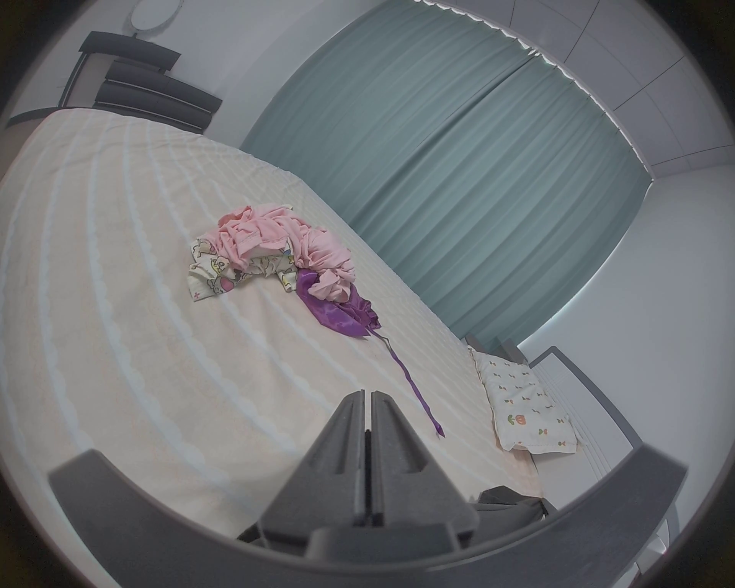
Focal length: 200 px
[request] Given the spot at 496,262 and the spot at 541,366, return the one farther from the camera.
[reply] The spot at 496,262
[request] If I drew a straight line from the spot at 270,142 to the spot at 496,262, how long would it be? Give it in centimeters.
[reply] Around 224.6 cm
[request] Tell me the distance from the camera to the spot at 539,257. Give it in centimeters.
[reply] Around 118.0 cm
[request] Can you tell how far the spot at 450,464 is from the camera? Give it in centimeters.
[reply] Around 30.8 cm
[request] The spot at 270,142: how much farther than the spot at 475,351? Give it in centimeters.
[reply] Around 38.6 cm
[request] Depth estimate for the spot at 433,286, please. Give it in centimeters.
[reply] Around 147.5 cm
